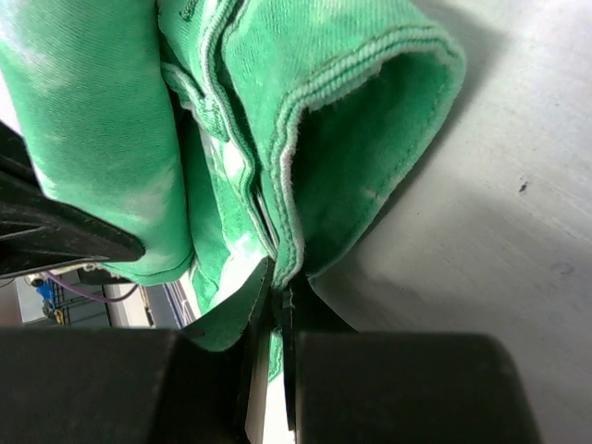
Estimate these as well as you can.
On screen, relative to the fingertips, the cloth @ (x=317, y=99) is higher.
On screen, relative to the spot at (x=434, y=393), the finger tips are higher.
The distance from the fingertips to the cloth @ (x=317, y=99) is 9.1 cm.
